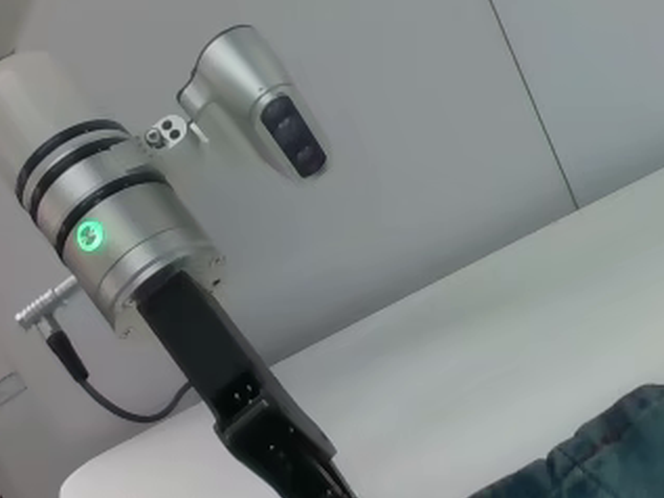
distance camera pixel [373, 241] Relative to the camera, pixel [373, 241] sits at a depth of 0.875 m.
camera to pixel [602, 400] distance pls Pixel [602, 400] sits 0.608 m from the camera.
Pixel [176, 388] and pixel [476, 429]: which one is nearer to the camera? Of the two, pixel [176, 388] and pixel [476, 429], the one nearest the camera is pixel [476, 429].
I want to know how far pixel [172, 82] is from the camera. In camera coordinates, pixel [172, 82] has a depth of 0.821 m.
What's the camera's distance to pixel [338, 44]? In camera coordinates, pixel [338, 44] has a depth of 0.832 m.
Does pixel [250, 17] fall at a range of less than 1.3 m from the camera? Yes.
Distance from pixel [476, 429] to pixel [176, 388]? Measured in 3D, the distance from pixel [176, 388] to pixel [476, 429] is 0.292 m.
